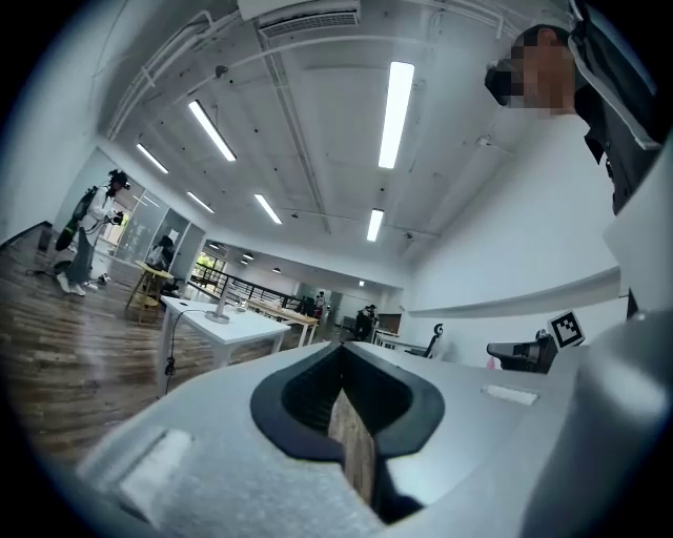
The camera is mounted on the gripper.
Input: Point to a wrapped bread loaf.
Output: I can't tell, because I don't see any wrapped bread loaf.
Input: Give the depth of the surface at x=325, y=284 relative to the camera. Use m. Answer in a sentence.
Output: The scene depth at the surface at x=325, y=284 is 5.97 m.
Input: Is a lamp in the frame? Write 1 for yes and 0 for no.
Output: 1
